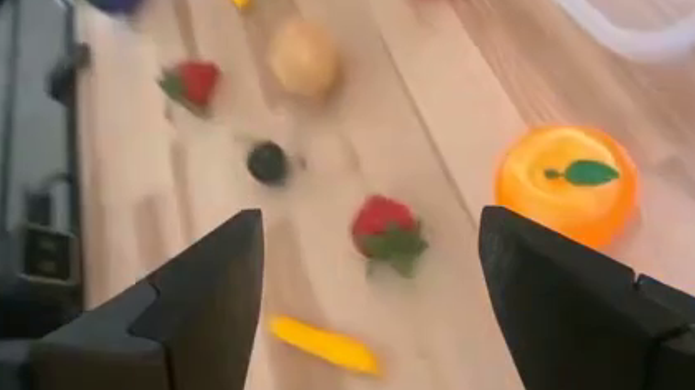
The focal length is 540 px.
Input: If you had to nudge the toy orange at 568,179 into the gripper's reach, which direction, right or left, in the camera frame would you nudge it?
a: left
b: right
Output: a
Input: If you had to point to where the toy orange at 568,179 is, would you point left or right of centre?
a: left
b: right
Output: b
